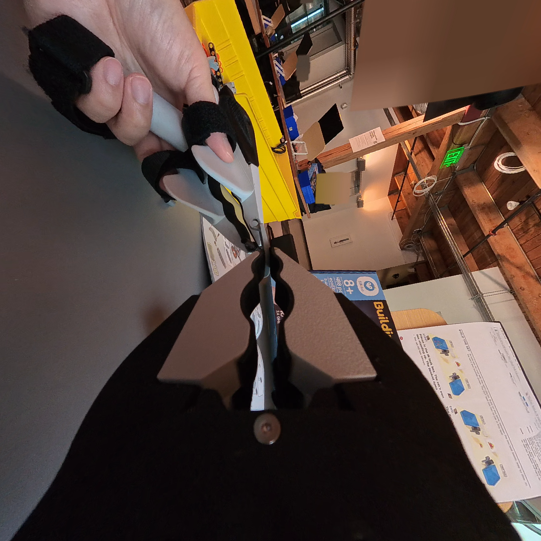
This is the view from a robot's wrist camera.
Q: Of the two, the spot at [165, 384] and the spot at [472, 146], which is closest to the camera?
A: The spot at [165, 384] is closer to the camera.
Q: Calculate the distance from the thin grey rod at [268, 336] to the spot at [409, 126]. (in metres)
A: Around 3.914 metres.
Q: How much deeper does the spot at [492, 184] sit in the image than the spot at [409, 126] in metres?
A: About 0.490 metres.
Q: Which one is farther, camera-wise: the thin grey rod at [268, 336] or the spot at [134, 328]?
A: Looks like the thin grey rod at [268, 336].
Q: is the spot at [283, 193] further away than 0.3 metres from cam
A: yes
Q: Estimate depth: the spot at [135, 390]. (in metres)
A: I'd say 0.061 metres.
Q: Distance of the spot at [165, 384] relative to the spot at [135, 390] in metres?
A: 0.007 metres or so.
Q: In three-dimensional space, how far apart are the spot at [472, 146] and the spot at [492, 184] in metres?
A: Estimated: 0.712 metres.
